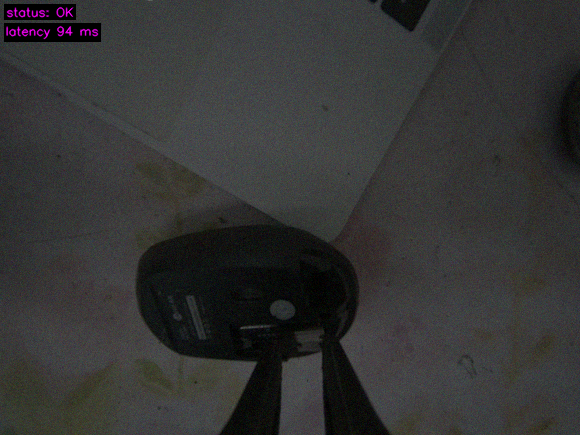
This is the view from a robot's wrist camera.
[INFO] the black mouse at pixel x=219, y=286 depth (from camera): 0.10m.
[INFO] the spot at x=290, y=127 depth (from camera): 0.11m.
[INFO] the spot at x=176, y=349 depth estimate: 0.11m.
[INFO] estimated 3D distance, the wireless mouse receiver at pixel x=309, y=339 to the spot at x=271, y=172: 0.07m.
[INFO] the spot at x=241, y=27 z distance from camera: 0.10m.
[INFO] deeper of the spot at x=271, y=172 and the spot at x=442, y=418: The spot at x=442, y=418.
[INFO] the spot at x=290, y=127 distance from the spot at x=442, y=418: 0.19m.
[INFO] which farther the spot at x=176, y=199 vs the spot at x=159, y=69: The spot at x=176, y=199.
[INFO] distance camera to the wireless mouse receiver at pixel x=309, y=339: 0.10m.
